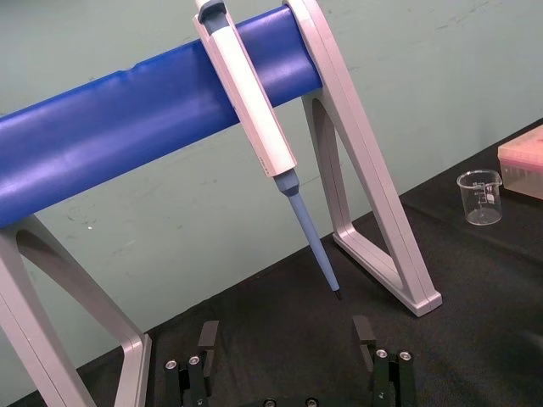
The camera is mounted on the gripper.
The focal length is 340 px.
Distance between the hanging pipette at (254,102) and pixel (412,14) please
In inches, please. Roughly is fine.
My estimate is 25 inches.
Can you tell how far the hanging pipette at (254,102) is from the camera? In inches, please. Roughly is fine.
Looks like 9 inches.
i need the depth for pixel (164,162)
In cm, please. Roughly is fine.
The depth is 62 centimeters.
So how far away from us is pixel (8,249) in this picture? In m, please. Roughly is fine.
Around 0.25 meters.
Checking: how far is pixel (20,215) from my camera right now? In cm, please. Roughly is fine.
25 centimeters from the camera.
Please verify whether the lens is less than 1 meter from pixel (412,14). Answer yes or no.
yes
